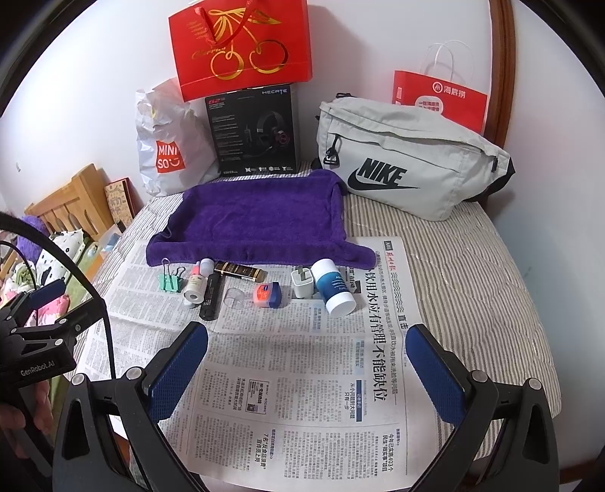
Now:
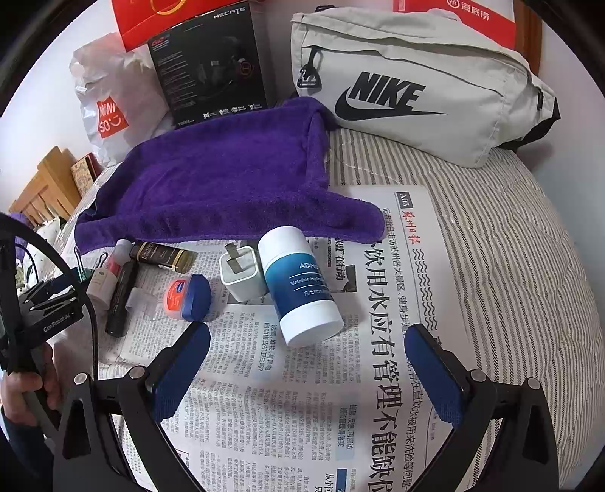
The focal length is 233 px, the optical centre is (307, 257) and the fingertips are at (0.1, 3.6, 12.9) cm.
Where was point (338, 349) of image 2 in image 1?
[353, 319]
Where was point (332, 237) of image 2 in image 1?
[347, 266]
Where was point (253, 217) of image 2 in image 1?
[305, 253]
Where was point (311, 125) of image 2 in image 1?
[333, 194]
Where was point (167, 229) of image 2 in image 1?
[245, 256]
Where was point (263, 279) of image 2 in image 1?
[314, 285]
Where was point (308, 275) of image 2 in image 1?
[338, 281]
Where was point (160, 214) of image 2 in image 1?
[243, 246]
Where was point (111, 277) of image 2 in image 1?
[205, 282]
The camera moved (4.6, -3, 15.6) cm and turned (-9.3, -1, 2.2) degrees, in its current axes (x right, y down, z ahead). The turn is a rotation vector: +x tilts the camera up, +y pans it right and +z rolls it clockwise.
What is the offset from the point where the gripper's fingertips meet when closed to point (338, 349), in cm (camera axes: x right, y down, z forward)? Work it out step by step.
In image 1: (353, 319)
Lens distortion: small
Without the rotation = (353, 319) rotated by (9.3, 1, -2.2) degrees = (357, 278)
Shift in y = 278 - 349 = -71 px
Pixels from centre = 278 - 257 = 21 px
Depth = (focal length × move down - pixels from centre × move ahead) / shift = (233 × (-3) - 21 × 15.6) / (-71) = (-699 - 327.6) / (-71) = -1026.6 / (-71) = 14.5 cm
Right of the camera ≈ 2.1 cm
Down from the camera ≈ 6.1 cm
From the fingertips = (right, down, depth) - fingertips = (2.1, 6.1, 14.5) - (0.1, 3.6, 12.9) = (2.0, 2.5, 1.6) cm
Between the fingers? no
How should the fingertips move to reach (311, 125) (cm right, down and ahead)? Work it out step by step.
In image 1: (333, 194)
Lens distortion: too large to triangulate
Estimated depth ≈ 25.1 cm
Right of the camera ≈ 0.5 cm
Down from the camera ≈ -16.0 cm
From the fingertips = (right, down, depth) - fingertips = (0.5, -16.0, 25.1) - (0.1, 3.6, 12.9) = (0.4, -19.6, 12.2) cm
Between the fingers? no
